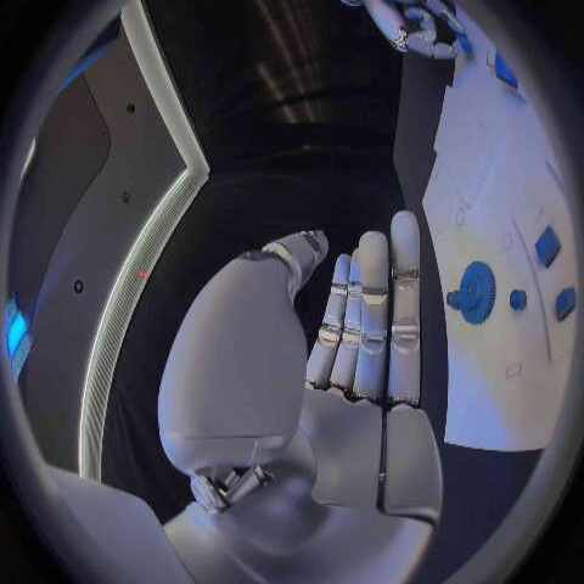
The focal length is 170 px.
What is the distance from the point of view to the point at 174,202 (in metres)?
1.256

